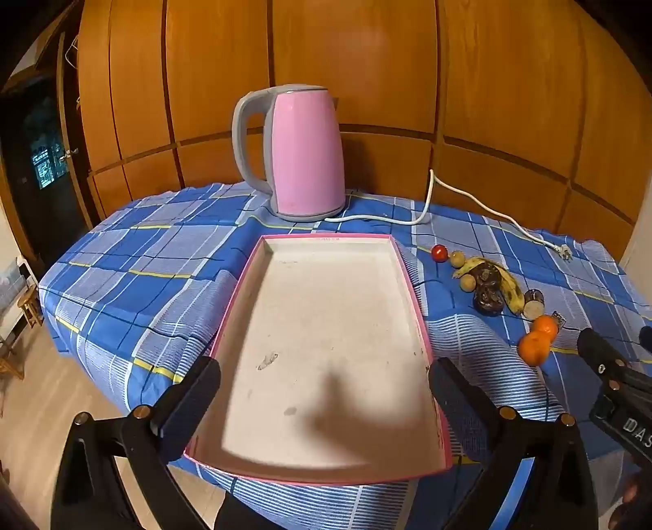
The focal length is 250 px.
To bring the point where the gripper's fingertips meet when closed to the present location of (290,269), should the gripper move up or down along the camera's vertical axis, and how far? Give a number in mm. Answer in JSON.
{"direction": "up", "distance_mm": 54}

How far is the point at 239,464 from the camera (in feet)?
0.486

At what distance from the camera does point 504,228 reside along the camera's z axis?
0.434 metres

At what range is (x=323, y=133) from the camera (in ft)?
1.158

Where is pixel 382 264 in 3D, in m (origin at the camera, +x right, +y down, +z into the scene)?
(0.079, -0.027, 0.336)

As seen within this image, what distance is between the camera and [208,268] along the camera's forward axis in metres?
0.350

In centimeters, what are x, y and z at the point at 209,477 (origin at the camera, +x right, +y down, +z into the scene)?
(-9.4, 15.8, 14.4)

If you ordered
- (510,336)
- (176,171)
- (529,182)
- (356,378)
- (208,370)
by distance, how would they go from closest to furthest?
(208,370)
(356,378)
(510,336)
(529,182)
(176,171)

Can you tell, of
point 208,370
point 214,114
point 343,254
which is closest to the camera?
point 208,370

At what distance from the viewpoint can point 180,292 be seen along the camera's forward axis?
1.018 feet

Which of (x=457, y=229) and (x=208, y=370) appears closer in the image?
(x=208, y=370)

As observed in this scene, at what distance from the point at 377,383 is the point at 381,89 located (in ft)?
1.786

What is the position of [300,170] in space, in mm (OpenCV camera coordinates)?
(-38, -186, 379)

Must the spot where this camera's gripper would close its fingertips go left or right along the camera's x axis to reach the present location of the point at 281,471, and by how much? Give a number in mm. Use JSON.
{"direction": "left", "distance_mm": 31}

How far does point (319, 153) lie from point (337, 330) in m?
0.286

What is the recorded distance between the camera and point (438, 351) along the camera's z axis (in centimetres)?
22.9

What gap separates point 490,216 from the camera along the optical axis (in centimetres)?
47.8

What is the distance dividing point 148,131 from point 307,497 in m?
1.014

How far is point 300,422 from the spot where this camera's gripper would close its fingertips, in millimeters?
92

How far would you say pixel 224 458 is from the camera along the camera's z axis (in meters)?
0.151

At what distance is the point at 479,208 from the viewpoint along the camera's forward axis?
1.601ft

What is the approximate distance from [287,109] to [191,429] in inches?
16.03

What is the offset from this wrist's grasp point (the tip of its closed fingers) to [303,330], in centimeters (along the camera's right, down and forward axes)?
(-2.1, 1.2, 12.3)

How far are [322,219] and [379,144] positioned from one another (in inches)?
9.46

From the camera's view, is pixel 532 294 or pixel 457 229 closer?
pixel 532 294

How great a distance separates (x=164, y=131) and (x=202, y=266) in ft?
2.029

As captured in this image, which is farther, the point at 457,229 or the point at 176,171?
the point at 176,171
